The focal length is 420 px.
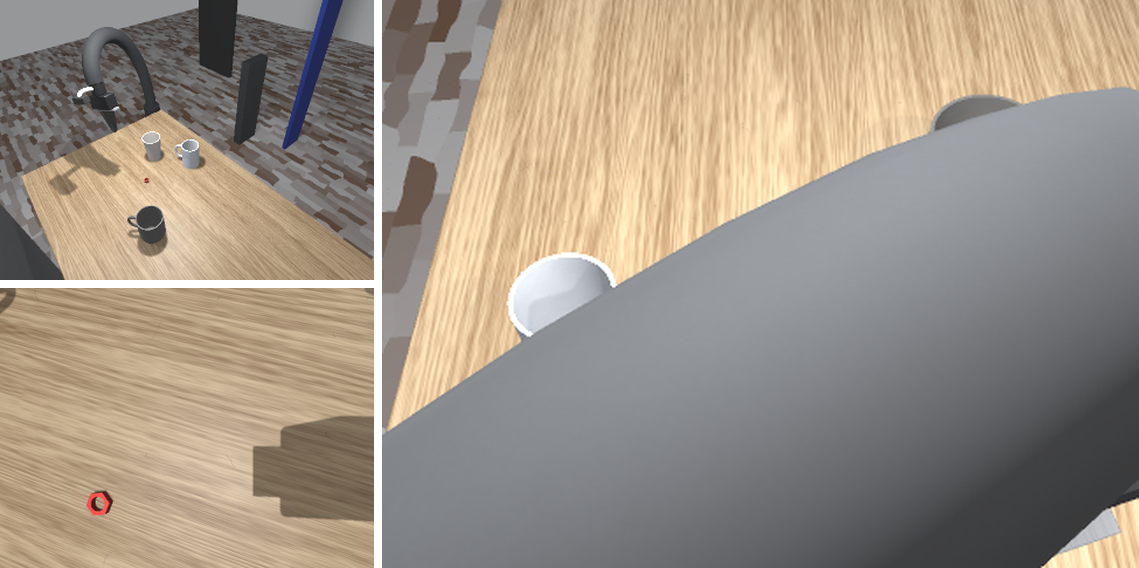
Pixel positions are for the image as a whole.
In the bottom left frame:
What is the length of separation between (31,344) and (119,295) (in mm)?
98

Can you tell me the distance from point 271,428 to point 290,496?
0.185 ft

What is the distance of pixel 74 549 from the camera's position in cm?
38.2

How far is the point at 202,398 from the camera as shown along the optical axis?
36.1cm

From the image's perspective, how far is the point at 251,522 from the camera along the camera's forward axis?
0.353 metres

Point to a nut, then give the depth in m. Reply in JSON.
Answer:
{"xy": [92, 503], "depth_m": 0.373}

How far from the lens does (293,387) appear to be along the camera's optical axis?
347mm

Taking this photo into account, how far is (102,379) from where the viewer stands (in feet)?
1.240

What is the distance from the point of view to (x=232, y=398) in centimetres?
35.6

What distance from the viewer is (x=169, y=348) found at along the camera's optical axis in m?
0.367

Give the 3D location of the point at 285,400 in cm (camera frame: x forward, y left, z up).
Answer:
(34.9, -7.8, 2.3)

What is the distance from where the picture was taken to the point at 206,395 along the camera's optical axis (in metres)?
0.360

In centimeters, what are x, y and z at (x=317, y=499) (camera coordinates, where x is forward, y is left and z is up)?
(34.4, -10.1, -5.6)
